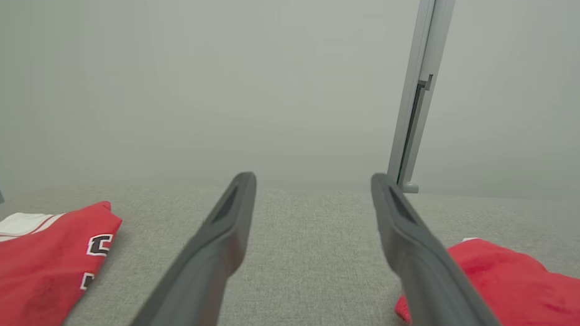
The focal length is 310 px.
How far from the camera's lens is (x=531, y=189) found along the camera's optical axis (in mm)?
706

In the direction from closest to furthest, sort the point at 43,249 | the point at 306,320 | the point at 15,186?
the point at 306,320
the point at 43,249
the point at 15,186

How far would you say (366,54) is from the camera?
0.61 meters

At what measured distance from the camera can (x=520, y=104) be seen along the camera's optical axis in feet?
2.04

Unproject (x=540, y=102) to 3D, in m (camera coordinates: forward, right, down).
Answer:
(0.618, 0.562, -0.136)

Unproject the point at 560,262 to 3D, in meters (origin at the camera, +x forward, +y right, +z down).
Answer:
(0.286, 0.285, 0.106)

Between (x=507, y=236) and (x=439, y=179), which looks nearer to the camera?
(x=507, y=236)

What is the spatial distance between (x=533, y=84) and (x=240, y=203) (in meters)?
0.77

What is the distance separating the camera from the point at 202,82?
65.2 cm

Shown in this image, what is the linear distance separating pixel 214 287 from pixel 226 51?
2.028 feet

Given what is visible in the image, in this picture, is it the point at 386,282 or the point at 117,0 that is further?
the point at 117,0

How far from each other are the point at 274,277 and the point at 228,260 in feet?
0.67

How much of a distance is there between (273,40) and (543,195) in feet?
2.52

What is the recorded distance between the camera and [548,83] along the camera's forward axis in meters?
0.60

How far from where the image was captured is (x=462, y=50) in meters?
0.59

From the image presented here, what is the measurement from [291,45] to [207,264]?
599 millimetres

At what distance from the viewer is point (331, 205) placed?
39.7 cm

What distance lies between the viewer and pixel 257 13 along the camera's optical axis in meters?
0.59

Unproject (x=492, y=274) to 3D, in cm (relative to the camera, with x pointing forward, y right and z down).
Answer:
(23.5, 16.9, 9.4)

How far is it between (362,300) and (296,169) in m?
0.49

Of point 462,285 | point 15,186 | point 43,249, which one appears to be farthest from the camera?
point 15,186

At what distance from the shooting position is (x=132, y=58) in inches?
25.15

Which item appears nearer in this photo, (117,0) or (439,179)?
(117,0)
